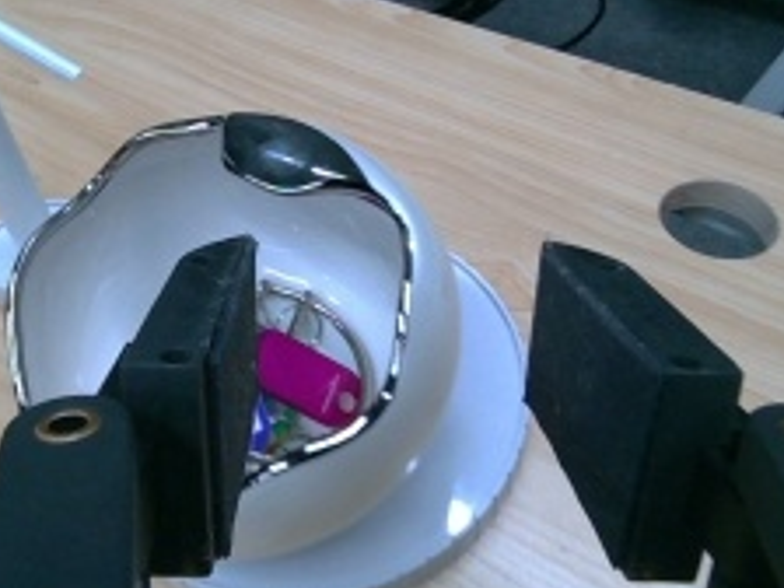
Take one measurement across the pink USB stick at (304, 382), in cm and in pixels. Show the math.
Actual span ≈ 2.2 cm
Edges: (293, 406), (321, 350)
Span in the image = √((321 − 293)² + (406 − 350)²) = 63 px
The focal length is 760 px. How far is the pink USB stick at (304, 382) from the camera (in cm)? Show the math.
Distance = focal length × actual span ÷ span in the image = 760 × 2.2 ÷ 63 = 26.5 cm
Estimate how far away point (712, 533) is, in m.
0.075
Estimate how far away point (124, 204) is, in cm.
26.0
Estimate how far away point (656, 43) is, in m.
1.521
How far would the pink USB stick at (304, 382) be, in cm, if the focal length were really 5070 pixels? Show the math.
Distance = focal length × actual span ÷ span in the image = 5070 × 2.2 ÷ 63 = 177.0 cm
